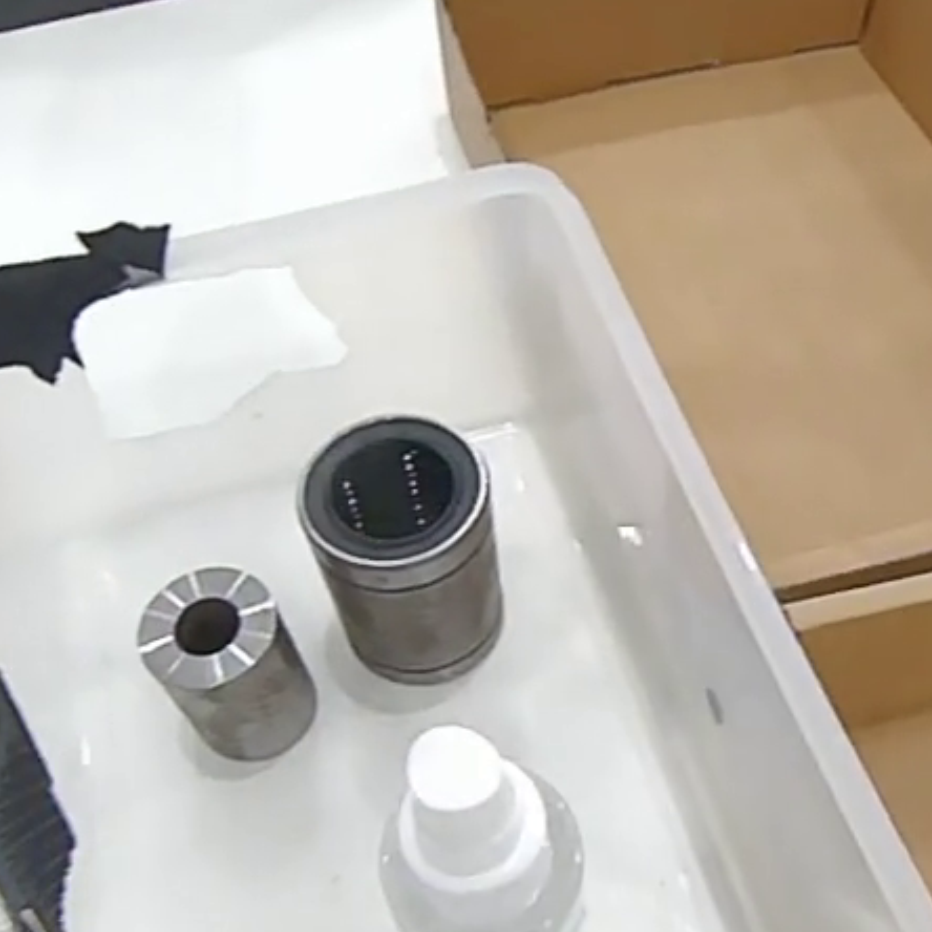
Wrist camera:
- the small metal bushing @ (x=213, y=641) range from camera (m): 0.284
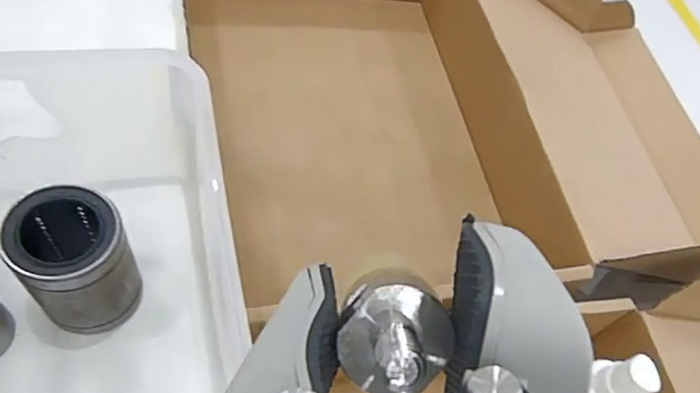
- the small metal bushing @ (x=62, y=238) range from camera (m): 0.275
